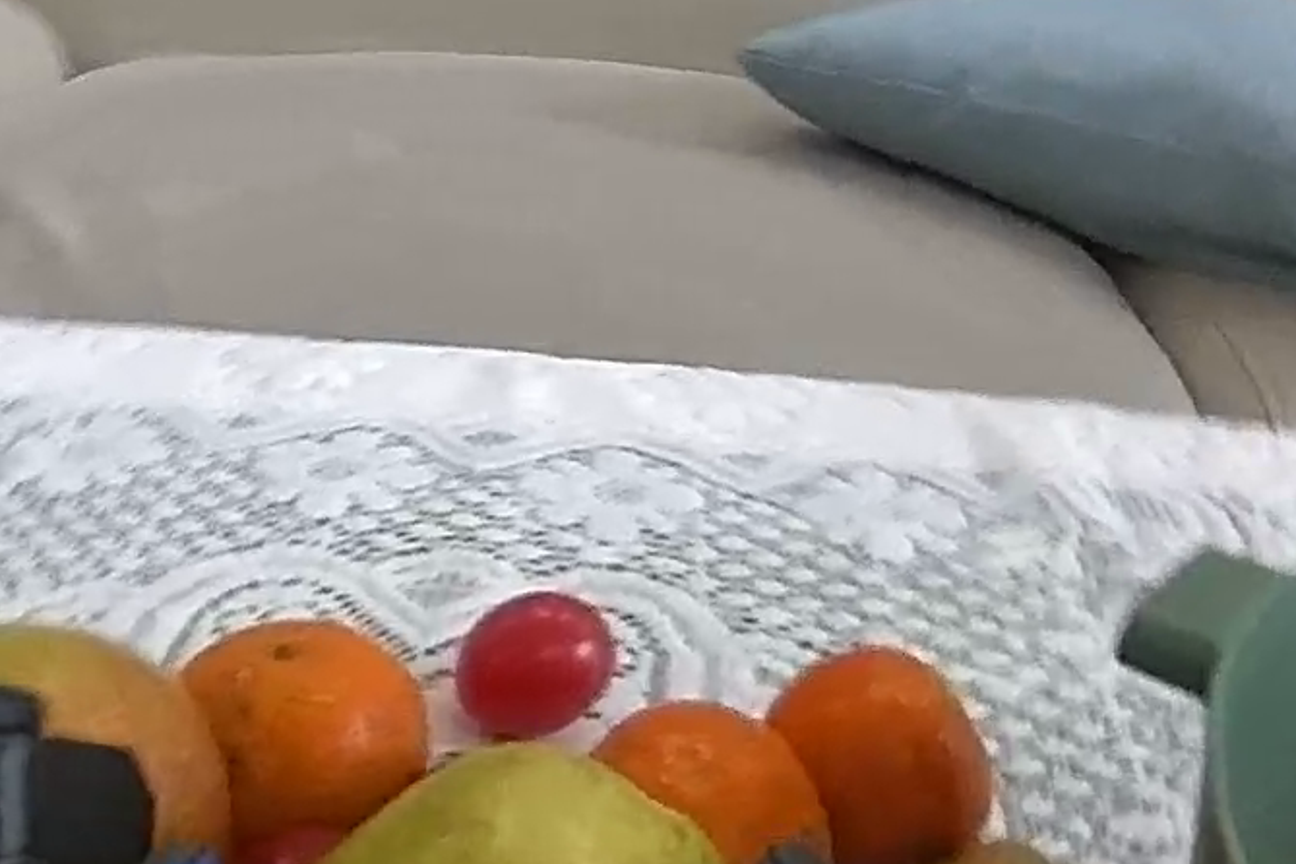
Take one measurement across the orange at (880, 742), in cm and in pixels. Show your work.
Physical size ~ 4.1 cm
Edge pixels: (837, 655), (940, 863)
Size in pixels = sqrt((940 - 837)**2 + (863 - 655)**2) = 232 px
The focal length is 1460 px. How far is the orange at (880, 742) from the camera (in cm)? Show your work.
Depth = focal length * physical size / size in pixels = 1460 * 4.1 / 232 = 25.8 cm
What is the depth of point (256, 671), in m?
0.247
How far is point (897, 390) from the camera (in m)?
0.488
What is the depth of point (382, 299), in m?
0.560
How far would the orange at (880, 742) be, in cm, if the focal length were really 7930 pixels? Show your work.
Depth = focal length * physical size / size in pixels = 7930 * 4.1 / 232 = 140.1 cm
